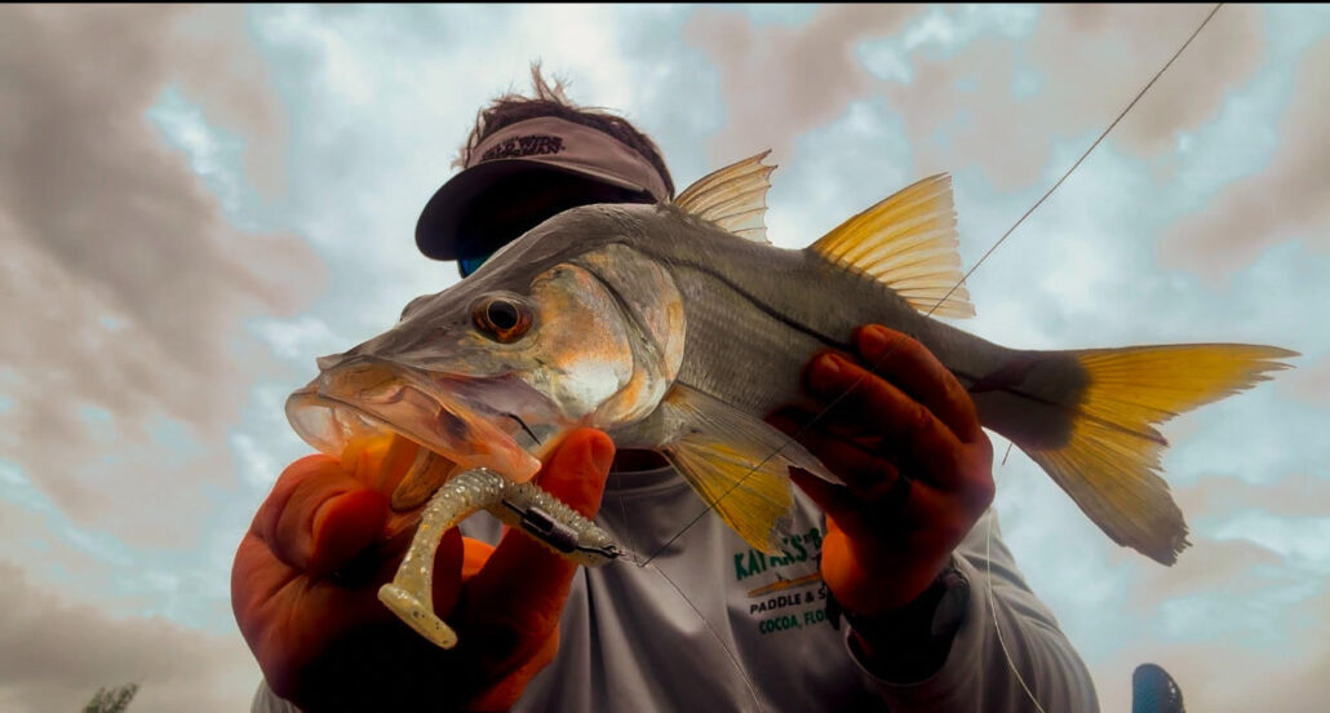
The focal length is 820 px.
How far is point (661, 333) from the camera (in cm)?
30.6
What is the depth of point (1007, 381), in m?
0.370
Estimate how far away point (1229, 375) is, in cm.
29.2
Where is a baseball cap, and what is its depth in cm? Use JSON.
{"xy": [531, 185], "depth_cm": 66.2}
